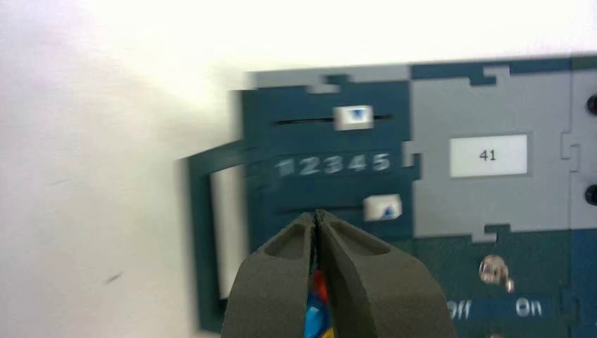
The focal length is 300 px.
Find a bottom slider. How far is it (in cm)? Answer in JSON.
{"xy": [384, 207], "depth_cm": 19.0}
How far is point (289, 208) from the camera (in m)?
0.193
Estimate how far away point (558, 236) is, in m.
0.192
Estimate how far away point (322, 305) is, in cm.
19.3
